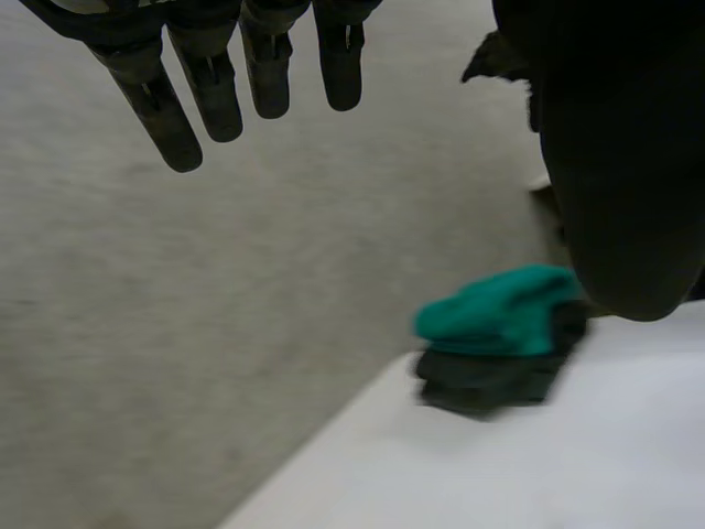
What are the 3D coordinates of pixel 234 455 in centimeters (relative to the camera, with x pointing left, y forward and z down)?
(19.5, 70.2, 30.6)

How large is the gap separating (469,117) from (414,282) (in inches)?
29.48

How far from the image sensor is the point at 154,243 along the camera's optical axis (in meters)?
0.71

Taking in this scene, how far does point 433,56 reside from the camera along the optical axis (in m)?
1.47

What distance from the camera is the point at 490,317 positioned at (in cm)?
56.4

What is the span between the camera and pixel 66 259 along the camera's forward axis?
622 mm

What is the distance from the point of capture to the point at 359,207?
104.0 centimetres

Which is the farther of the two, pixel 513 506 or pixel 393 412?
pixel 393 412

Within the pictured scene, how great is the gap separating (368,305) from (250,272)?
291mm

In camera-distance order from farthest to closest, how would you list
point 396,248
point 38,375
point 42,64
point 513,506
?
point 396,248 → point 42,64 → point 38,375 → point 513,506

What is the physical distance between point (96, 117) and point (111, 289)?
28.9 cm

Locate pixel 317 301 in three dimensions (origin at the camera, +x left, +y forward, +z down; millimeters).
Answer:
(73, 889, 68)

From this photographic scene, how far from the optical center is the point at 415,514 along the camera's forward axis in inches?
18.16

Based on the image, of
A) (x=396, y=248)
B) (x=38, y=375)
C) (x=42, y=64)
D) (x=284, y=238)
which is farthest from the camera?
(x=396, y=248)

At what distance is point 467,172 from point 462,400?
0.97m

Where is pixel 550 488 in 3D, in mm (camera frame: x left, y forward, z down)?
(-186, 406, 209)

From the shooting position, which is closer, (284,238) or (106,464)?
(106,464)

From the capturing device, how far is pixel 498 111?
1.68 metres

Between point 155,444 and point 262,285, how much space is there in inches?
12.43

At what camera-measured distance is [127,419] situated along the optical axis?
61.9cm

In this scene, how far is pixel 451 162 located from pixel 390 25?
1.539ft

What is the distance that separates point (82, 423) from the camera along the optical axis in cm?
58.4

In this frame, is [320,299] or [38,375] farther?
[320,299]
